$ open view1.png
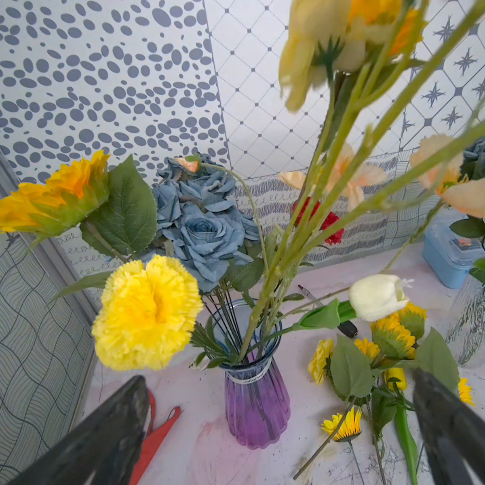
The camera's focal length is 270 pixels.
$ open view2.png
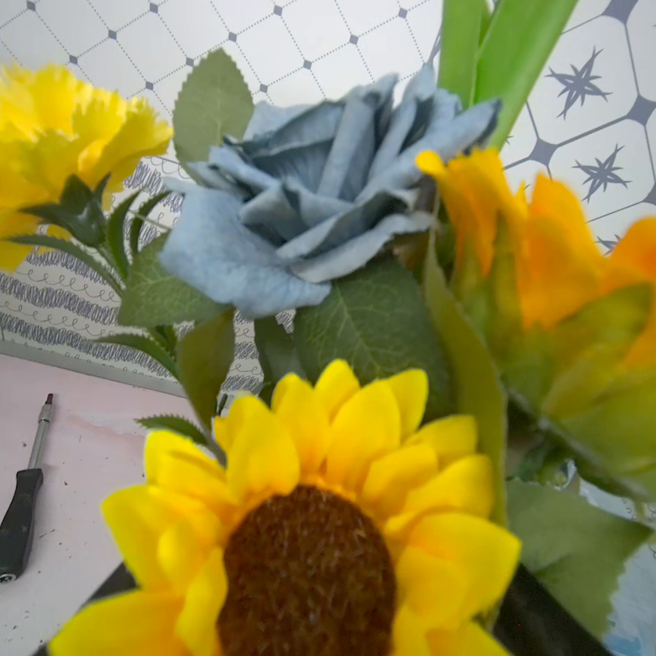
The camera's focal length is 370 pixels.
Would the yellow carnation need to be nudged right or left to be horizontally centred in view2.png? Right.
